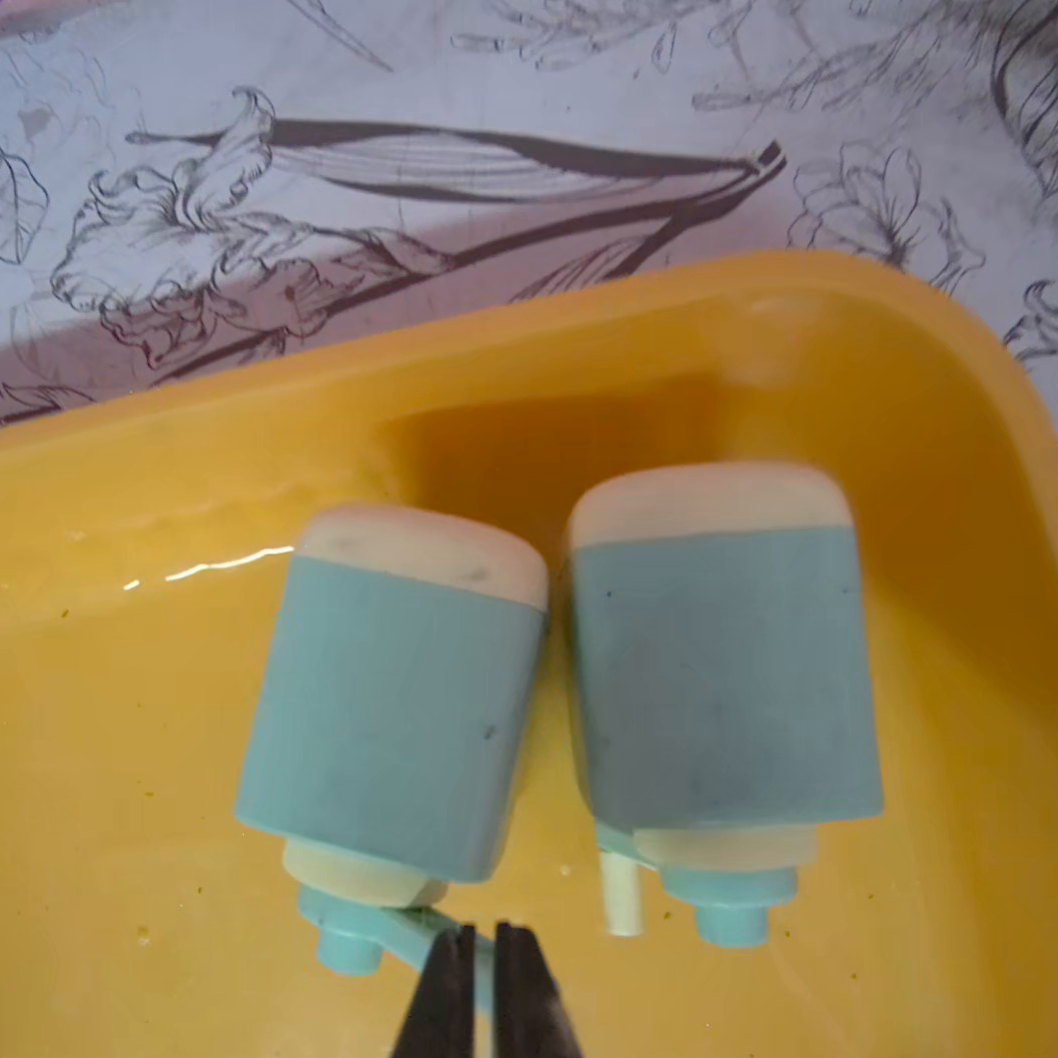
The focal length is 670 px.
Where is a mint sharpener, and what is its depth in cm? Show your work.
Pixel: (388, 705)
Opposite edges: (336, 972), (436, 514)
Apparent span = sqrt((436 - 336)**2 + (972 - 514)**2) = 469 px
Physical span ~ 8.8 cm
Distance from the camera = focal length * physical span / apparent span = 670 * 8.8 / 469 = 12.6 cm
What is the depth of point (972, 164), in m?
0.210
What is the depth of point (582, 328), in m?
0.145
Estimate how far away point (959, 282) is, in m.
0.207
